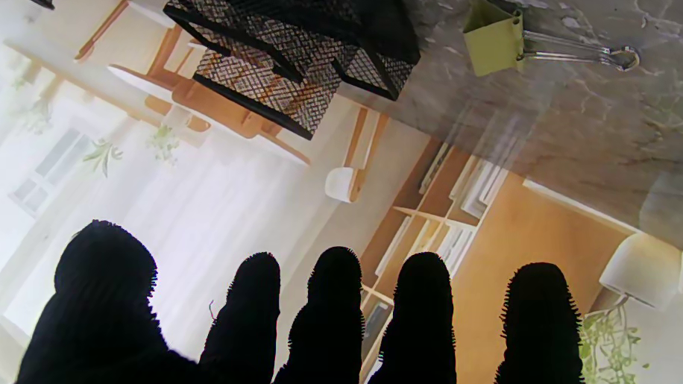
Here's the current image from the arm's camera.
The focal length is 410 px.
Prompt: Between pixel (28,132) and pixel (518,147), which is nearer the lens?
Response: Pixel (518,147) is in front.

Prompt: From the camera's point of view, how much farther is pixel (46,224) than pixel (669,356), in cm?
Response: It's 12.8 centimetres deeper.

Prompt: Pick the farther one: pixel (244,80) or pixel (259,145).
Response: Pixel (259,145), by depth.

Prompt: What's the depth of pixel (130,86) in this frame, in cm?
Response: That's 66.9 centimetres.

